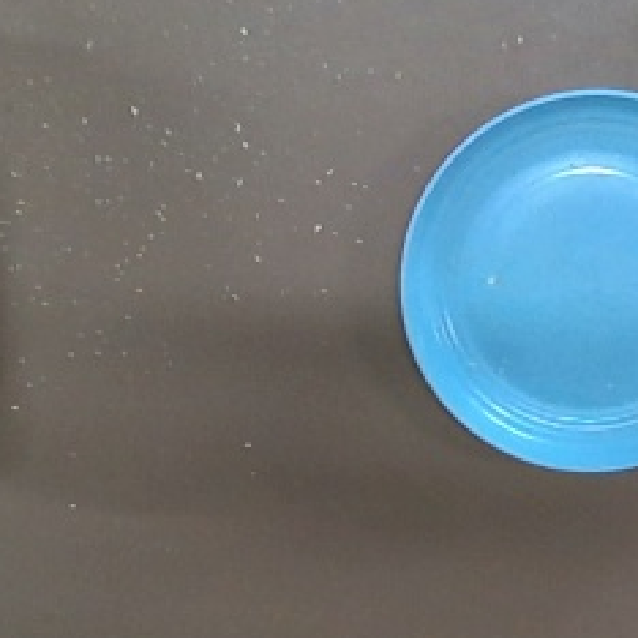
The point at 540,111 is 1.9 centimeters above the table.
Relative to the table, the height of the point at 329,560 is 0.0 centimeters.
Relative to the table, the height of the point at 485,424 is 1.8 centimeters.
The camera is 56.0 centimeters above the table.
